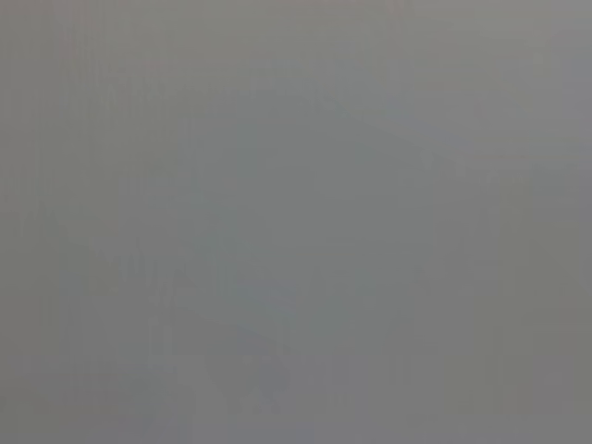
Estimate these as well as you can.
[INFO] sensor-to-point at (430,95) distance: 0.371 m.
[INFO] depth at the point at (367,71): 0.370 m.
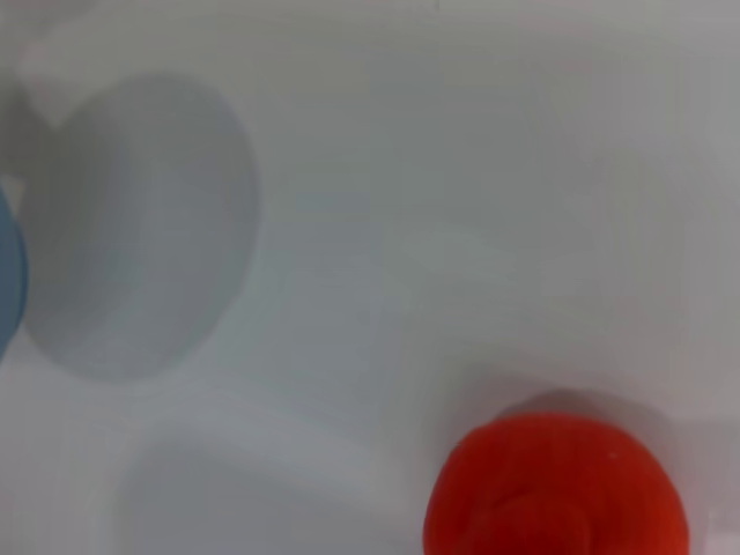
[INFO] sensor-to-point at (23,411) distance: 0.363 m.
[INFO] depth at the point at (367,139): 0.320 m.
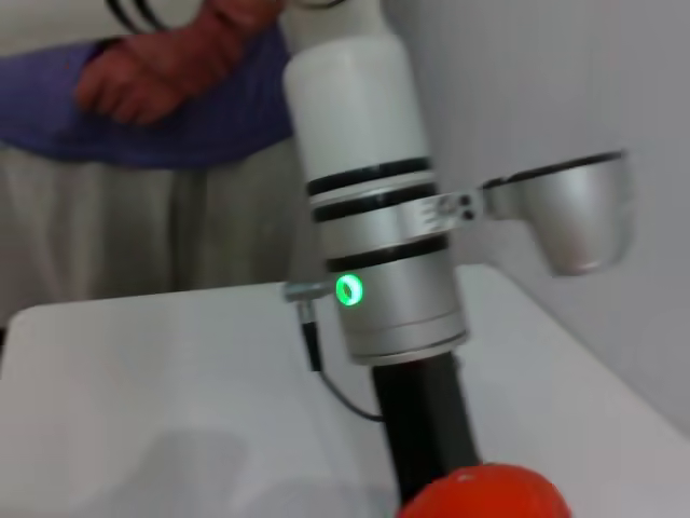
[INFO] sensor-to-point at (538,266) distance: 0.742 m.
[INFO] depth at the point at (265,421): 0.564 m.
